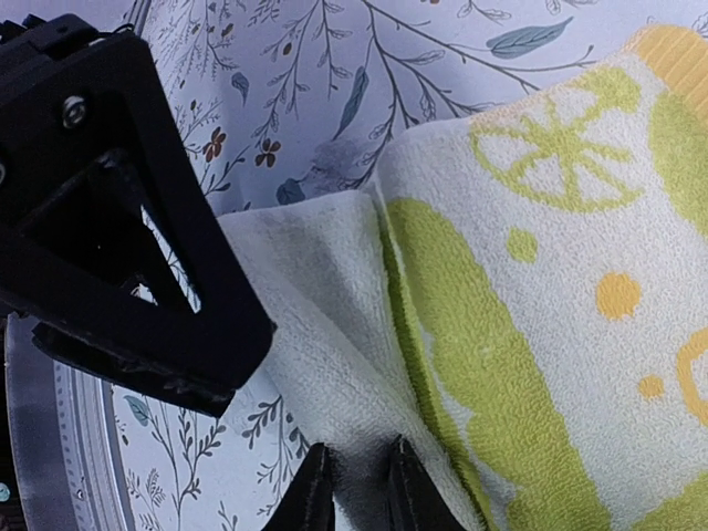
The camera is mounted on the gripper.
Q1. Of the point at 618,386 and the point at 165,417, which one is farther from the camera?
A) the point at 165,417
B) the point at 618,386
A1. A) the point at 165,417

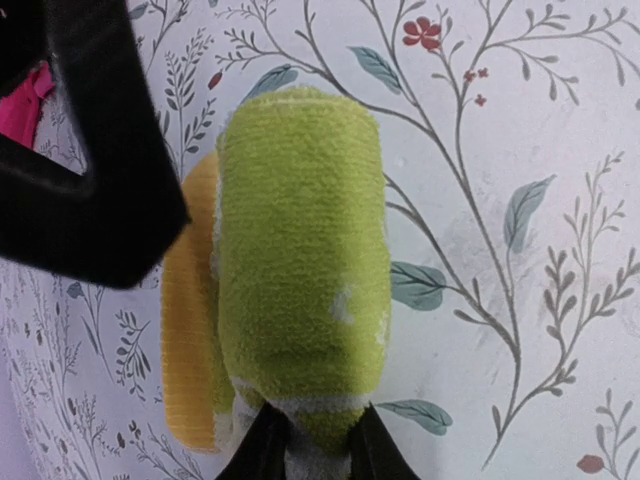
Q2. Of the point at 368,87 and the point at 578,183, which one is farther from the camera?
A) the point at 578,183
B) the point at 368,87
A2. B) the point at 368,87

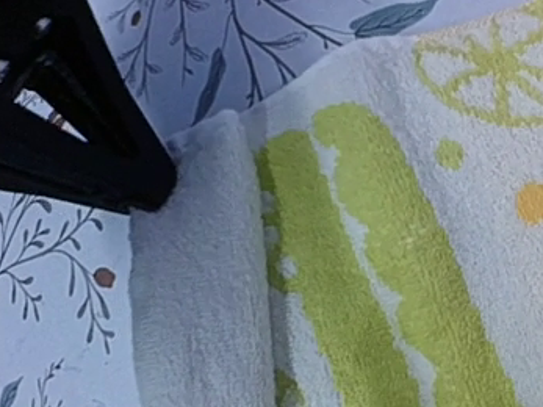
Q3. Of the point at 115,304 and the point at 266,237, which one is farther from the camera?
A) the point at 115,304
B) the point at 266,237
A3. A) the point at 115,304

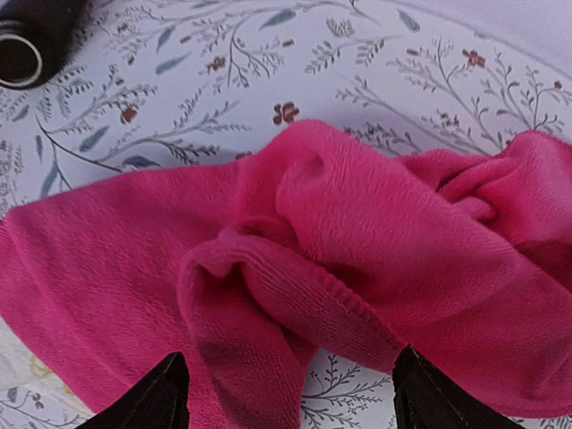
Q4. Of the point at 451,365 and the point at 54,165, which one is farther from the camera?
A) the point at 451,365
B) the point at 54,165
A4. B) the point at 54,165

